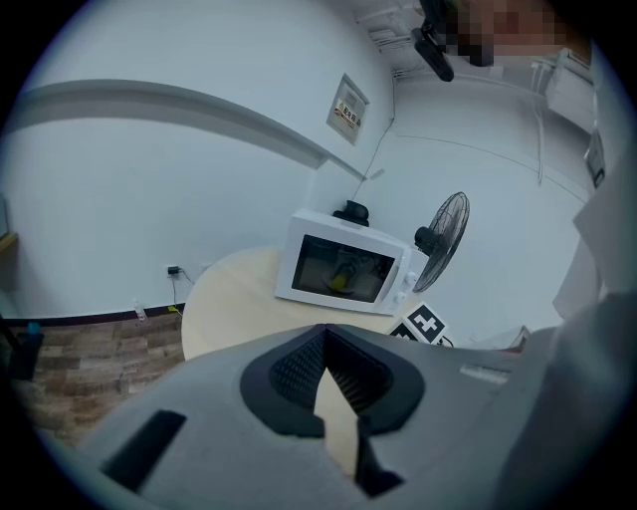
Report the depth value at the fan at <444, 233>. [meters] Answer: 0.914
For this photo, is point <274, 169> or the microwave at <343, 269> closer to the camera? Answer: microwave at <343, 269>
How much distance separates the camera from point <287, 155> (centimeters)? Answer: 108.1
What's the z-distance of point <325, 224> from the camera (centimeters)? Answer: 36.5
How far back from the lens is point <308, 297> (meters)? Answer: 0.442
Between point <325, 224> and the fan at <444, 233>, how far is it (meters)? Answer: 1.043
